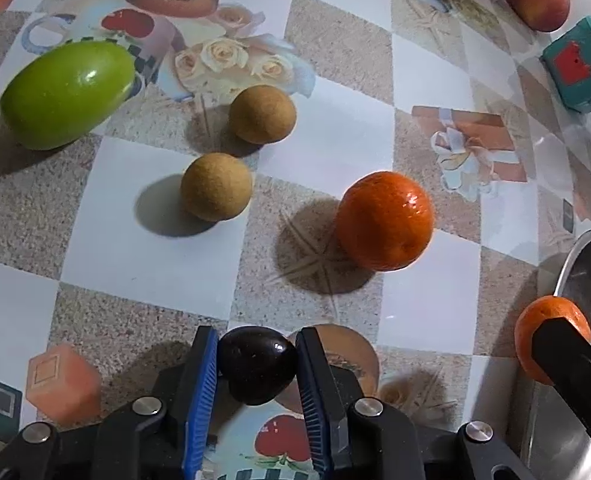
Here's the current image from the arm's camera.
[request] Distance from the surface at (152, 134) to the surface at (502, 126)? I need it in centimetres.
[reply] About 22.8 cm
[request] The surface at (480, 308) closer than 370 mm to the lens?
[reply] Yes
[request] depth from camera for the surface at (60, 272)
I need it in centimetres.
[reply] About 11.6 cm
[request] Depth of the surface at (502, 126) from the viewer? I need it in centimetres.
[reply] About 22.4 cm
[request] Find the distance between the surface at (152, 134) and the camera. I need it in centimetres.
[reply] About 13.9 cm
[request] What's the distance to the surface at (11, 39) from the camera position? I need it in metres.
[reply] About 0.119 m
